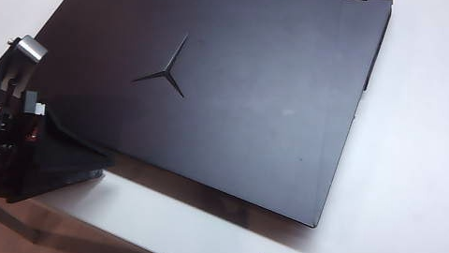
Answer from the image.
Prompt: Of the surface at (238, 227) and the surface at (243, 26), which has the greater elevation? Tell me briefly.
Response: It's the surface at (243, 26).

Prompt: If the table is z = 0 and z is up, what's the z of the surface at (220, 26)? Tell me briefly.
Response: It's 2.6 cm up.

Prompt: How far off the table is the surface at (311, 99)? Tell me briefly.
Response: It's 2.6 cm up.

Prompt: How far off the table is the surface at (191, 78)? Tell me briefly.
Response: It's 2.5 cm up.

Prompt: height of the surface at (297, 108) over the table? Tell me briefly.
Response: It's 2.6 cm up.

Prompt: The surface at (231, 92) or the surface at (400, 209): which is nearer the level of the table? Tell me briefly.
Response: It's the surface at (400, 209).

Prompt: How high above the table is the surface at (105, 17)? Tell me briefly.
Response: Its height is 2.4 cm.

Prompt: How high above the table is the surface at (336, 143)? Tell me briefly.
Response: Its height is 2.5 cm.

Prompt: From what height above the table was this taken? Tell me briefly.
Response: The camera is at 35.3 cm.

